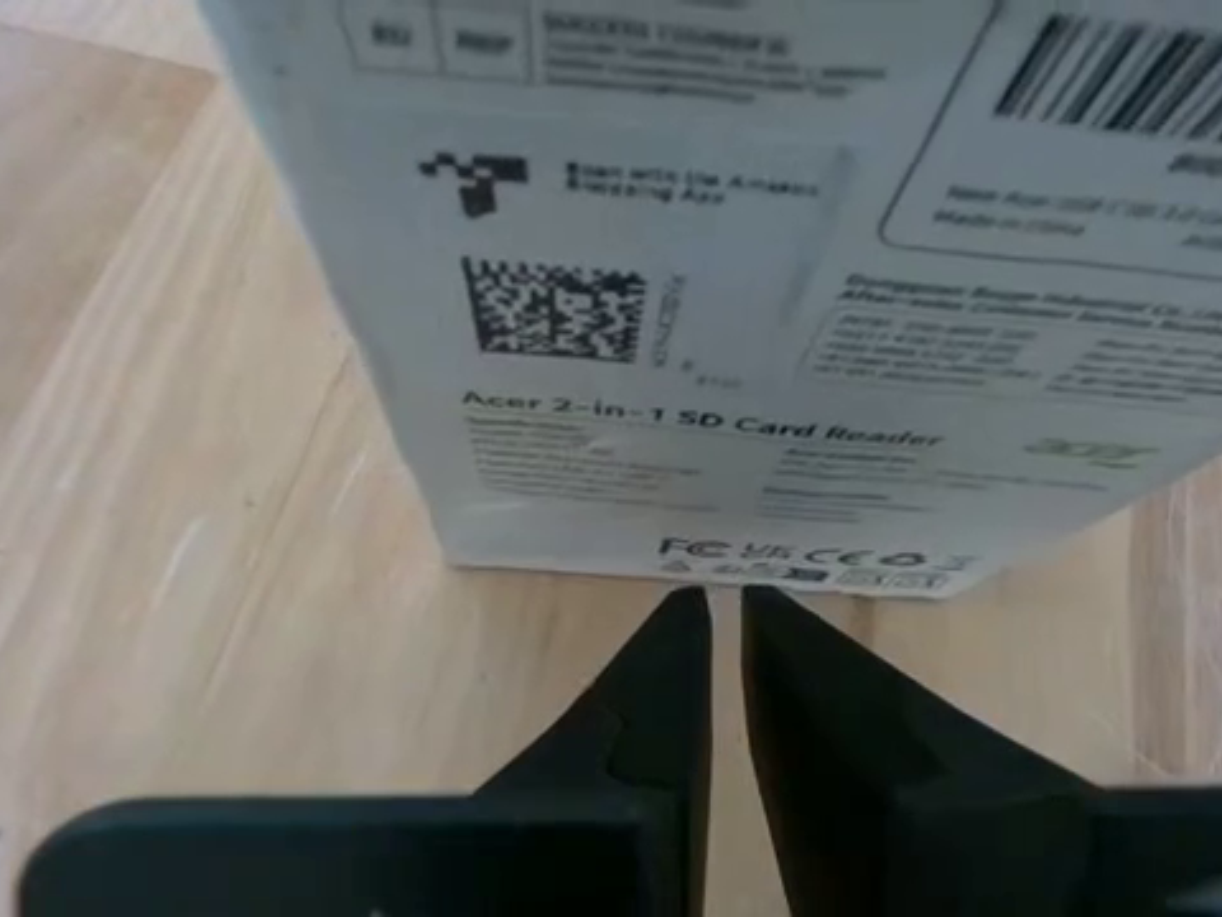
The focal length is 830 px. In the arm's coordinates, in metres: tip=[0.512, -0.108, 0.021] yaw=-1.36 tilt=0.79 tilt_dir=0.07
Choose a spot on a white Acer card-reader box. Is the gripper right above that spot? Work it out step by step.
White Acer card-reader box: pixel (843, 304)
Where the gripper would land: (692, 644)
Error right in the image ≈ -0.002 m
Error up in the image ≈ 0.008 m
Image right, in the arm's axes = (cos(yaw), sin(yaw)) = (cos(-1.36), sin(-1.36)) = (0.209, -0.978)
Image up, in the arm's axes = (-sin(yaw), cos(yaw)) = (0.978, 0.209)
Move = error right × image right + error up × image up = -0.002 × (0.209, -0.978) + 0.008 × (0.978, 0.209) = (0.007, 0.004) m
New position = tip + move = (0.512, -0.108) + (0.007, 0.004) = (0.519, -0.104) m
Length of the move = √(0.007² + 0.004²) = 0.008 m
Lined up (within 0.02 m)? 0.008 < 0.02, so yes
